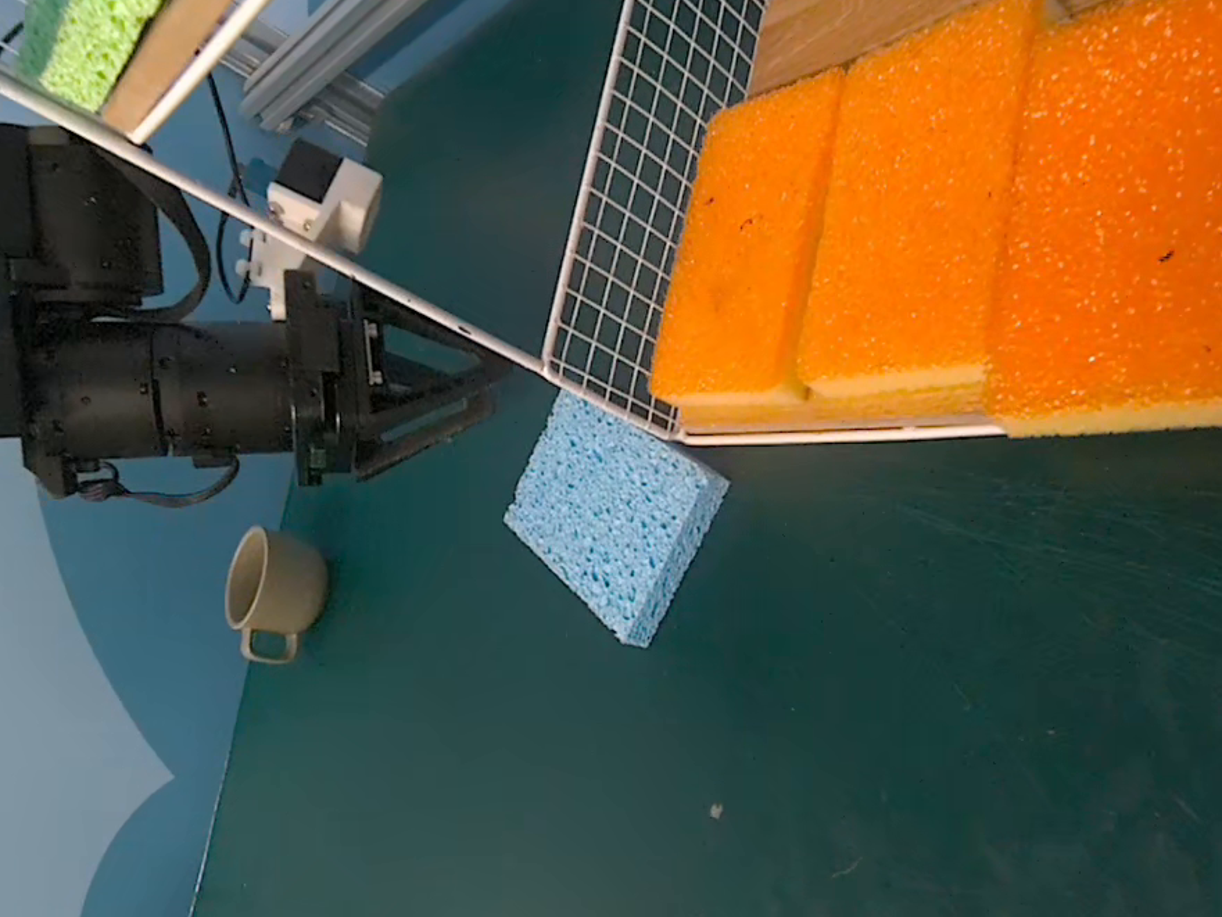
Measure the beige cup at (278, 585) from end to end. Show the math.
Real size ≈ 9.0 cm
Edge pixels: (253, 660), (295, 537)
Size in the image = √((295 − 253)² + (660 − 537)²) = 130 px
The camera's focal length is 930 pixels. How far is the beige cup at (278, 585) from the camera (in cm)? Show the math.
Depth = focal length × real size / size in the image = 930 × 9.0 / 130 = 64.4 cm
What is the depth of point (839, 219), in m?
0.328
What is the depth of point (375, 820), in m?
0.537
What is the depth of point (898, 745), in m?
0.303
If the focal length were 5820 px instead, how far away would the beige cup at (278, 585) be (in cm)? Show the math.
Depth = focal length × real size / size in the image = 5820 × 9.0 / 130 = 402.9 cm
